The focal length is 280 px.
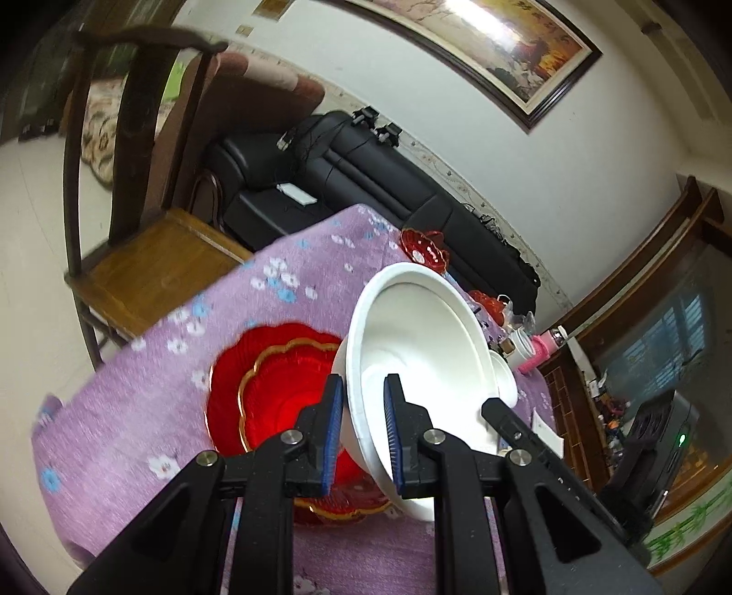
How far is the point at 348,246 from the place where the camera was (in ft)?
1.798

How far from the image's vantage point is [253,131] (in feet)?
3.810

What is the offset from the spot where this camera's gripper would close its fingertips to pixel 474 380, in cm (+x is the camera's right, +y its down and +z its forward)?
(8.1, 1.8, 6.2)

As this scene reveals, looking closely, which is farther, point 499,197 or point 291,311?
point 499,197

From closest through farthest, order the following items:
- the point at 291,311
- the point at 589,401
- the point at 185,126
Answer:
the point at 291,311 < the point at 185,126 < the point at 589,401

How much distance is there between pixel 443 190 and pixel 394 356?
5.224ft

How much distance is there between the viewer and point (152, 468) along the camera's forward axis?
14.2 centimetres

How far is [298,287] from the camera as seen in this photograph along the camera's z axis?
0.381m

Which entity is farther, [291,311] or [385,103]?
[385,103]

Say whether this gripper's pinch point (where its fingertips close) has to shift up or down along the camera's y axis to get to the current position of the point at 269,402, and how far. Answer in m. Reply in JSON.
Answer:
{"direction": "down", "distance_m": 0.041}

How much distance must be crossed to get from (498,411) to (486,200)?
176.9cm

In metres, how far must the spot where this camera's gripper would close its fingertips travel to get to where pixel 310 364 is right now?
0.136

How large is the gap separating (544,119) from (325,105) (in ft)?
4.680

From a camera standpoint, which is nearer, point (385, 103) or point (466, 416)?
point (466, 416)

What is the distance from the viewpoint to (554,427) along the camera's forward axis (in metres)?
0.667

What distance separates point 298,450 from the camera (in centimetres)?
7.3

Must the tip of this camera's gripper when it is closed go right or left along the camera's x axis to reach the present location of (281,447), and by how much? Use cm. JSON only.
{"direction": "left", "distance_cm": 2.4}

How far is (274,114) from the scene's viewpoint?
1182 mm

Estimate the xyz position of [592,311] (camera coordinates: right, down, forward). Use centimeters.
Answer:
(154.7, 1.9, 146.1)

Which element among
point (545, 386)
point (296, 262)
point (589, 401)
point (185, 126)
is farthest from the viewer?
point (589, 401)

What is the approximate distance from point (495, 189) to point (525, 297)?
72.1 cm

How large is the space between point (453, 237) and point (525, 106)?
3.338 feet

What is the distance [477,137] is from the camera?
4.591 feet

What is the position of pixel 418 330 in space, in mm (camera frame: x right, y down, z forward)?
(38, 15, 197)

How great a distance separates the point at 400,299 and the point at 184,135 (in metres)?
0.735

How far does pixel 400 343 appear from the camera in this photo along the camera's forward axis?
0.194m

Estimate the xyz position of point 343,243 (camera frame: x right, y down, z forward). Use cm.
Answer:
(-4.2, -12.8, 54.2)
